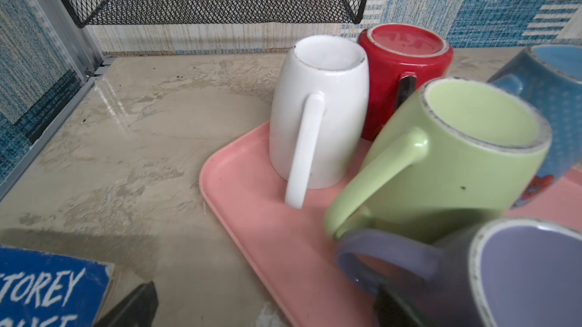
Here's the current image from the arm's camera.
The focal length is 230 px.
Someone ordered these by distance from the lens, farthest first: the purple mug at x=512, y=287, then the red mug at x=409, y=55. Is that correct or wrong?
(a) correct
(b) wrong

b

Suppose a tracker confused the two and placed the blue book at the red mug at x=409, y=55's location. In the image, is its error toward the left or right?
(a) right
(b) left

a

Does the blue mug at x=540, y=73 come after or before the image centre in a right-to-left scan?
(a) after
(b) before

b

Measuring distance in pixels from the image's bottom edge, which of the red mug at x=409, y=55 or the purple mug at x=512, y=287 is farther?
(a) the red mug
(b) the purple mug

a

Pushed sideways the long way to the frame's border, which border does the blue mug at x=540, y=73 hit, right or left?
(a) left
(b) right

a

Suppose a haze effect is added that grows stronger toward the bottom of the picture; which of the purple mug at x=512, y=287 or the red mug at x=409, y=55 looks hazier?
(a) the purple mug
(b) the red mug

a

